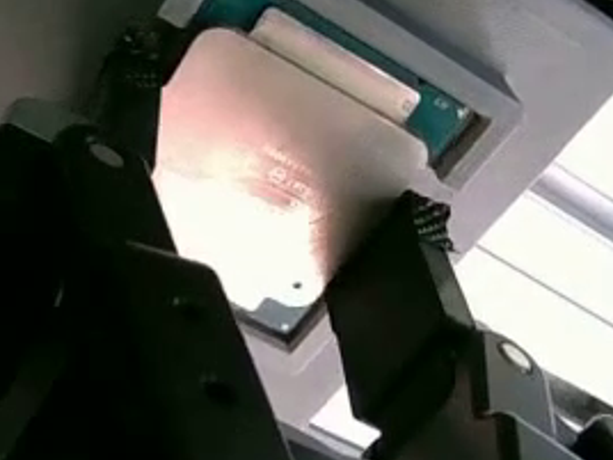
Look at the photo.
Operator: Which object lies further away from the lens, the spot at (298, 390) or the spot at (49, 37)?
Robot: The spot at (298, 390).
Operator: what depth is the spot at (534, 37) at
Robot: Approx. 15.2 cm.
Operator: Need depth of the spot at (483, 113) from the camera.
Robot: Approx. 14.8 cm.
Operator: What's the 3D distance the spot at (383, 156) to the spot at (49, 37)?
Robot: Approx. 5.8 cm.
